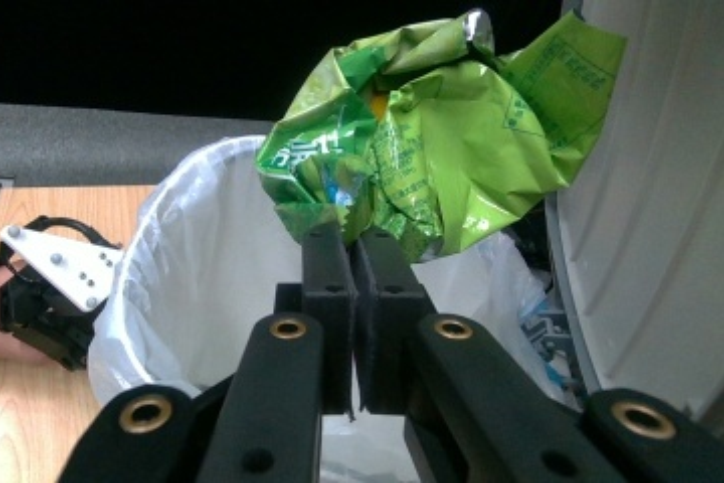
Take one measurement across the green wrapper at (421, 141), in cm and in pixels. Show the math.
Real span ≈ 9.6 cm
Edge pixels: (262, 180), (610, 96)
Span in the image = √((610 − 262)² + (180 − 96)²) = 358 px
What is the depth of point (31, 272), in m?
0.311
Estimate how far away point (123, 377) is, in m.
0.158
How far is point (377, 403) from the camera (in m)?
0.082
